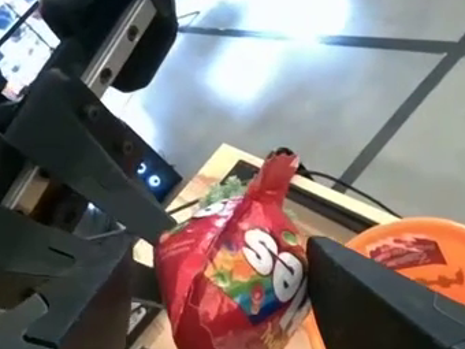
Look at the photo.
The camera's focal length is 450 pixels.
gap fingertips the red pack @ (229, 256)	0.8 cm
